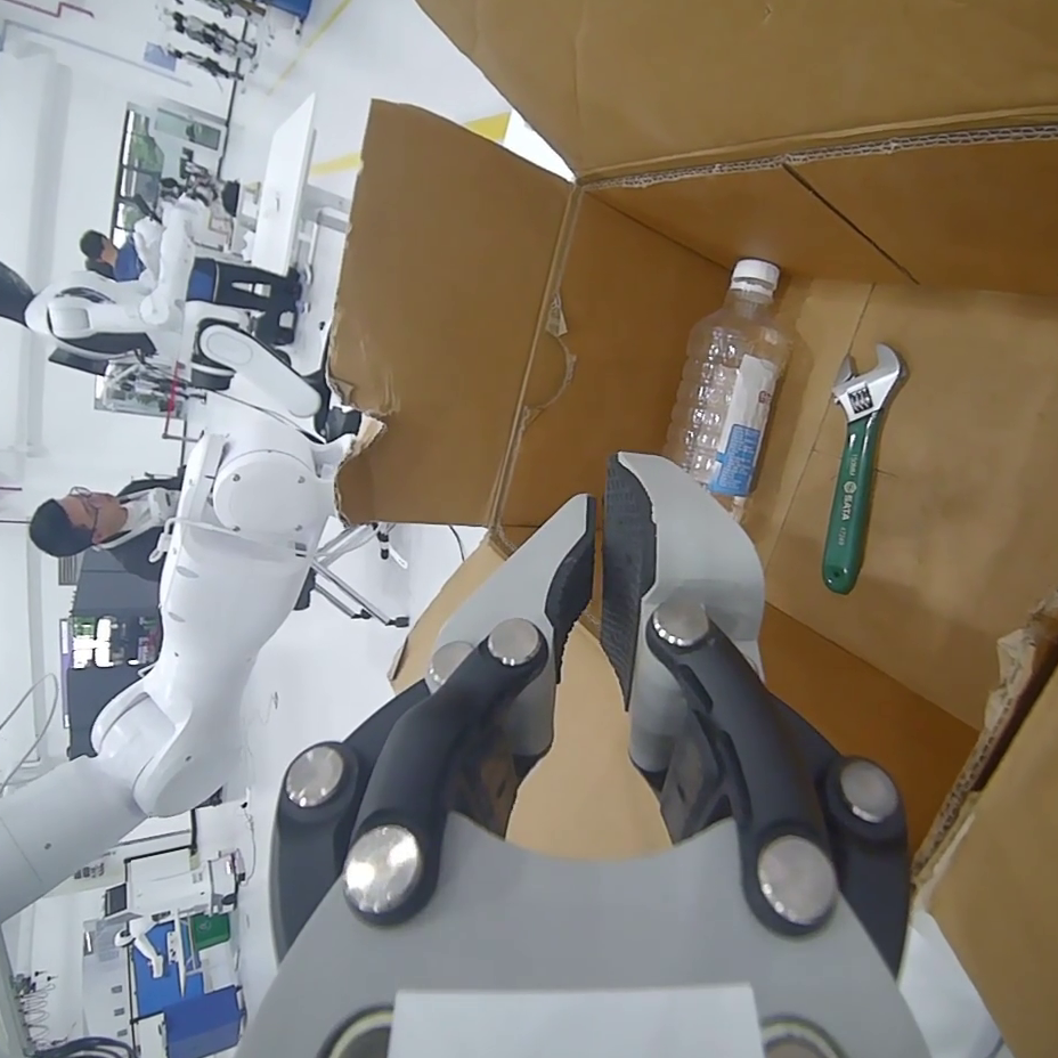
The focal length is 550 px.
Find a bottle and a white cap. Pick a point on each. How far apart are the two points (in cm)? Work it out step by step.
Bottle: pixel (738, 346), depth ≈ 37.3 cm
White cap: pixel (753, 275), depth ≈ 37.0 cm
Gap across the image ≈ 4.9 cm
Depth gap = 37.3 - 37.0 = 0.3 cm
Straight-line distance = √(gap across the image² + depth gap²) = √(4.9² + 0.3²) = 4.9 cm
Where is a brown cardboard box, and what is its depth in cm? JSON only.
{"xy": [995, 149], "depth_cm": 16.9}
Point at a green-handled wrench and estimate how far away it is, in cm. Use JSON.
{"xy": [864, 396], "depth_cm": 33.7}
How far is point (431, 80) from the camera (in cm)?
253.2
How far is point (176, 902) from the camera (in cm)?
471.3
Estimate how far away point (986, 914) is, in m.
0.145
